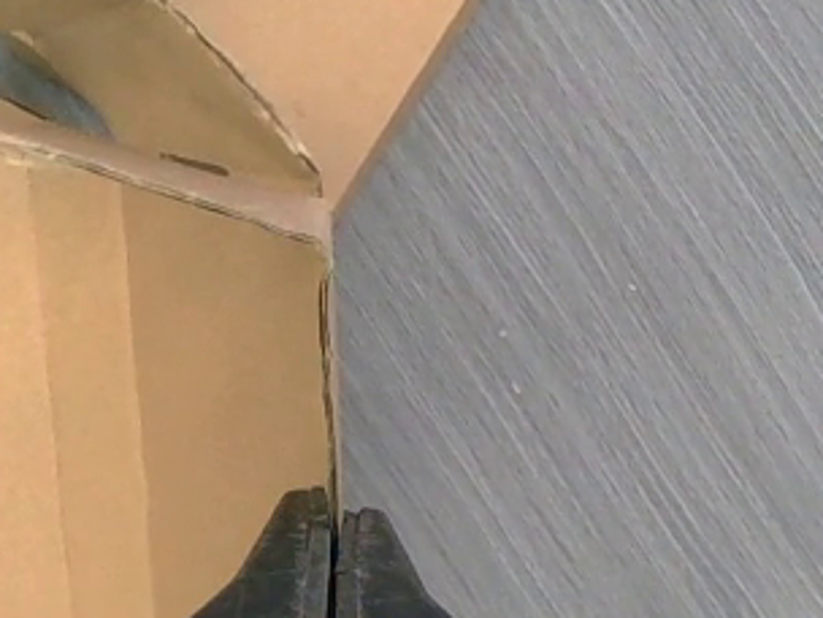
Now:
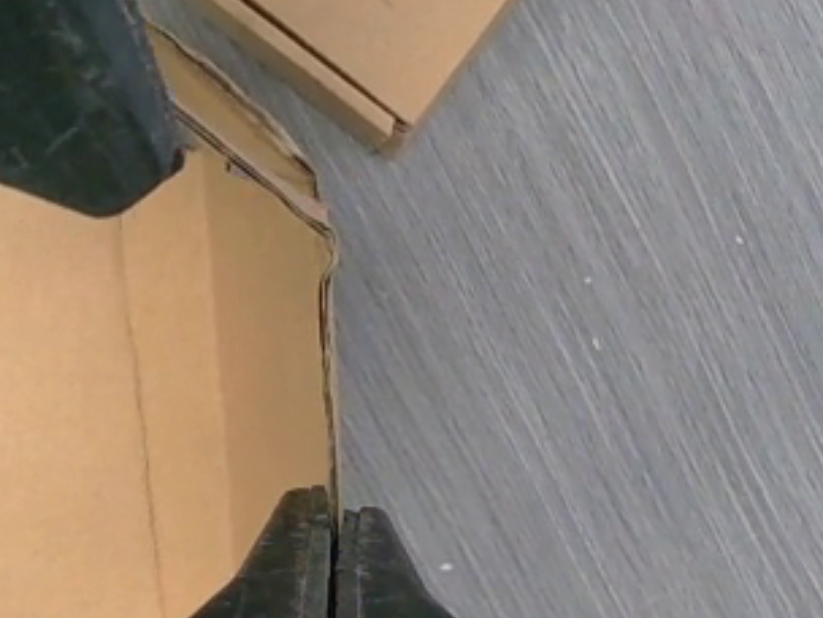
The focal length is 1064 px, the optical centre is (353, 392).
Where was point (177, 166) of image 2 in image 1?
moved
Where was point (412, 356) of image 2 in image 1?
[354, 412]
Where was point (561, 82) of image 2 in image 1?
[460, 167]
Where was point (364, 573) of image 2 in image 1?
on the gripper
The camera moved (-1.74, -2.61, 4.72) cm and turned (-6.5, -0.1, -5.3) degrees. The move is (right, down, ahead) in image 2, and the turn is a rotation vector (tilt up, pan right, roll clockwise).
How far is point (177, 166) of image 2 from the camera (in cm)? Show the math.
In image 1: it moved, so can't triangulate
Estimated depth ≈ 11.3 cm
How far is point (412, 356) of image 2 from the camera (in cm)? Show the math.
In image 1: (354, 412)
Lens distortion: small
With the camera's turn undone = (354, 412) rotated by (6.5, 0.1, 5.3) degrees = (360, 291)
Shift in y = 291 - 356 = -65 px
Pixels from centre = 291 - 392 = -101 px
Depth = (focal length · move down - pixels from centre · move ahead) / shift = (1064 · (-2.61) - (-101) · 4.72) / (-65) = (-2777.04 - (-476.72)) / (-65) = -2300.32 / (-65) = 35.4 cm
